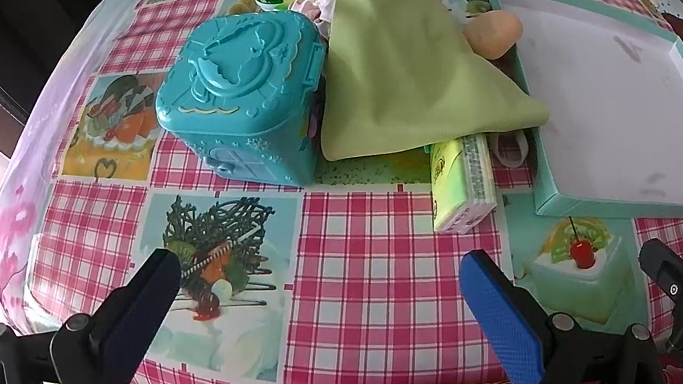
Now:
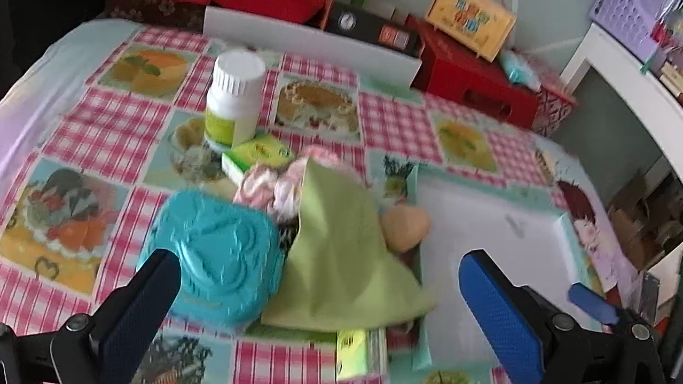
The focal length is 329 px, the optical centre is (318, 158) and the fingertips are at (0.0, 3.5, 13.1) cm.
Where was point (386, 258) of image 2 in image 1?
[470, 53]
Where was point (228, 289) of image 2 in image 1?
[247, 87]
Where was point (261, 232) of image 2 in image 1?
[290, 25]
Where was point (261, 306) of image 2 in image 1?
[297, 109]
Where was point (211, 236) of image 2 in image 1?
[231, 43]
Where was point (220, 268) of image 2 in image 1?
[238, 68]
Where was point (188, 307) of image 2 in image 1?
[205, 123]
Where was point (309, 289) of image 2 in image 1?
[365, 87]
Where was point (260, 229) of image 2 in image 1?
[289, 23]
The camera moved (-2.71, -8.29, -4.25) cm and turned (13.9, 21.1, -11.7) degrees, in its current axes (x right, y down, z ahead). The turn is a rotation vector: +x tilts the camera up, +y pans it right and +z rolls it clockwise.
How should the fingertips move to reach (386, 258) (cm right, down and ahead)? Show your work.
In image 1: (470, 53)
Lens distortion: too large to triangulate
Estimated depth ≈ 25.0 cm
Right of the camera ≈ 5.5 cm
Down from the camera ≈ 7.9 cm
Offset = (right, down, depth) − fingertips = (5.5, 7.9, 25.0) − (0.0, 3.5, 13.1) = (5.5, 4.4, 11.9) cm
Is that point where the fingertips would close? no
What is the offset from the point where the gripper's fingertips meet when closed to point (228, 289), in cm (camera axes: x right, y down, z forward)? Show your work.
In image 1: (247, 87)
Lens distortion: too large to triangulate
Estimated depth ≈ 16.9 cm
Right of the camera ≈ -5.0 cm
Down from the camera ≈ 7.3 cm
Offset = (right, down, depth) − fingertips = (-5.0, 7.3, 16.9) − (0.0, 3.5, 13.1) = (-5.0, 3.8, 3.8) cm
Is that point where the fingertips would close? no
